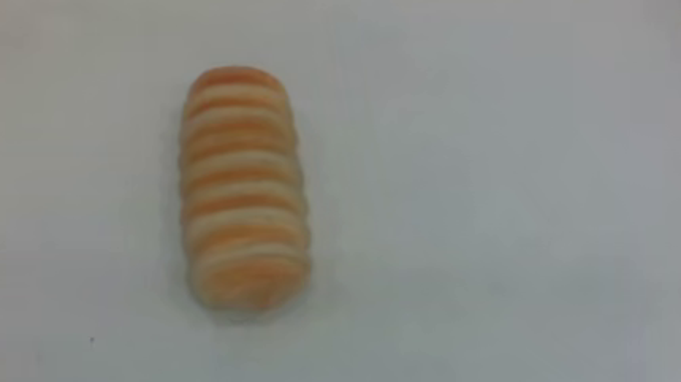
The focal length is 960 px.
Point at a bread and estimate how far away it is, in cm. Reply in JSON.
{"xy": [241, 181], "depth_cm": 47.8}
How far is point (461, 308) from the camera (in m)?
0.498
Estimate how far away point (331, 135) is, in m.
0.552
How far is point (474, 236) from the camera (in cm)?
52.1
